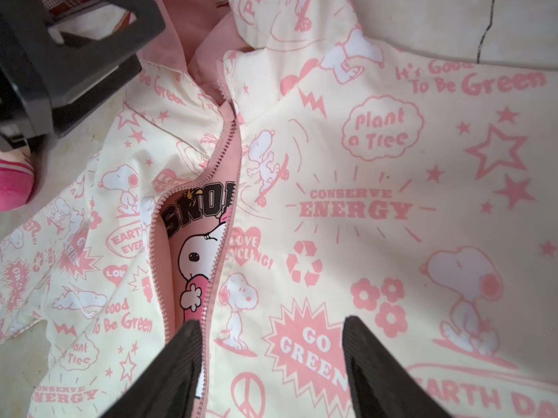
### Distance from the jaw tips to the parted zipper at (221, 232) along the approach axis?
11.4 cm in the pointing direction.

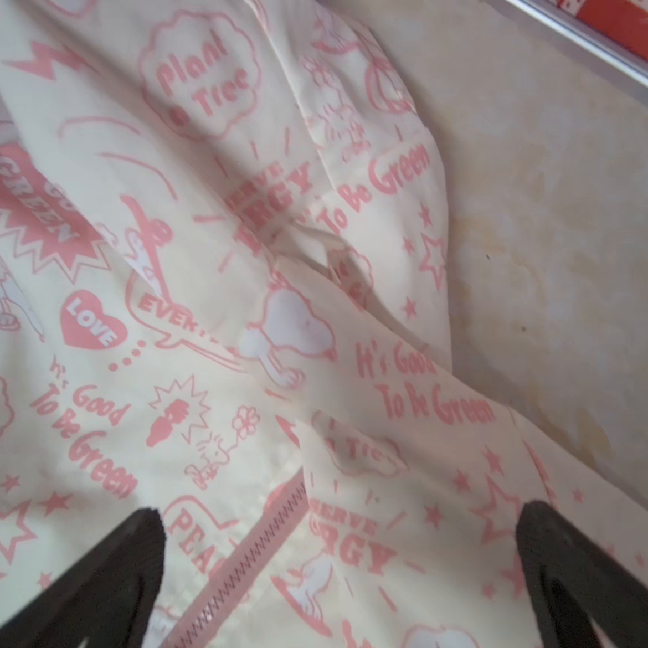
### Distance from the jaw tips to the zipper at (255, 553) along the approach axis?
5.5 cm in the pointing direction.

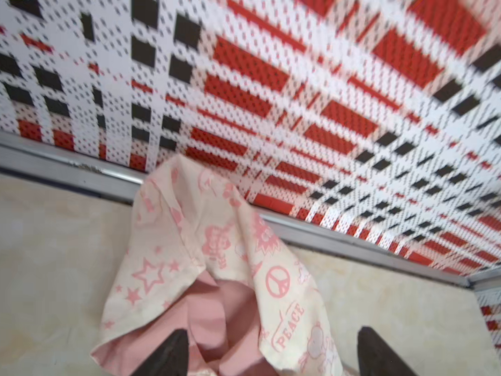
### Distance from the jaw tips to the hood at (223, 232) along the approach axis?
15.8 cm in the pointing direction.

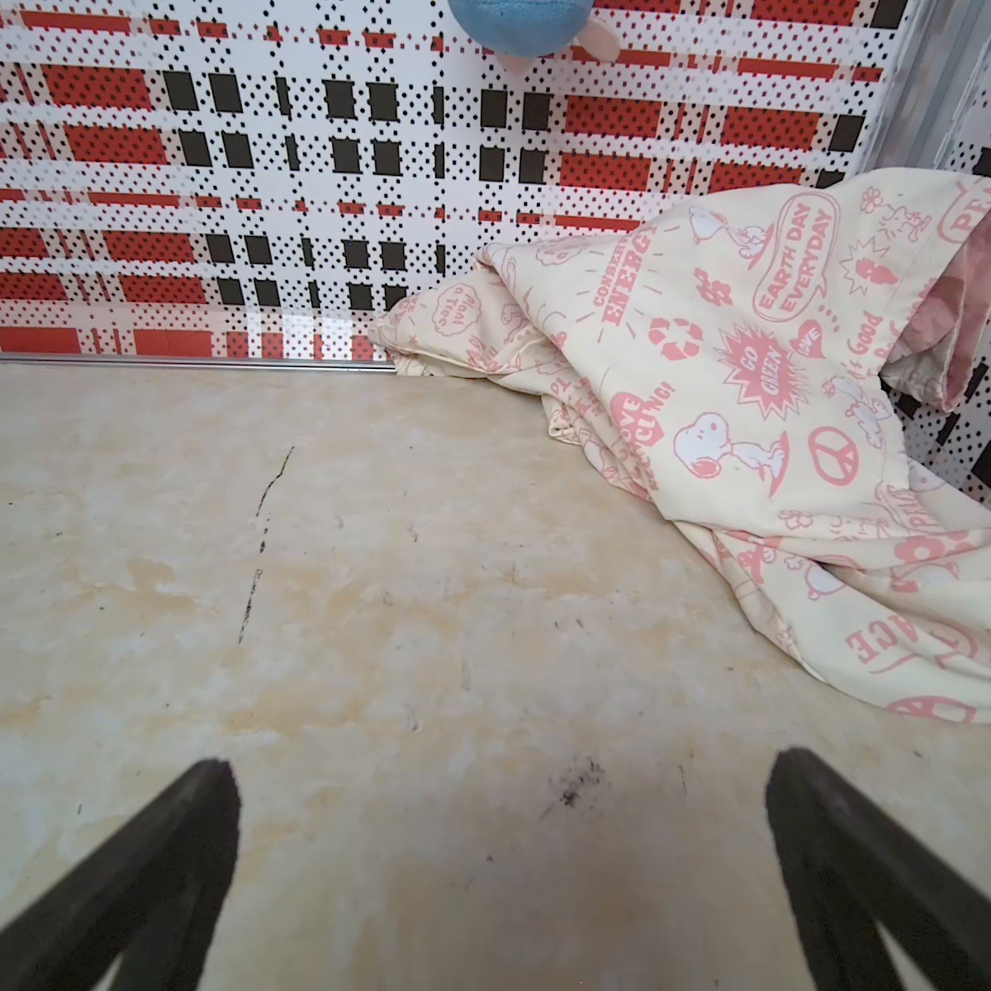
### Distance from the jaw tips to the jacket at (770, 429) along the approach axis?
20.8 cm in the pointing direction.

